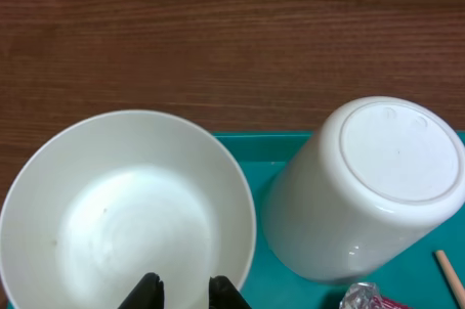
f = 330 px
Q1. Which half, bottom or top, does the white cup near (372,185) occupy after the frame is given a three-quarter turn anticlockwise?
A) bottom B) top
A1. A) bottom

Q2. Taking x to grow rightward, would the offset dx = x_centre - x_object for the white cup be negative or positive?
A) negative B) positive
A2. A) negative

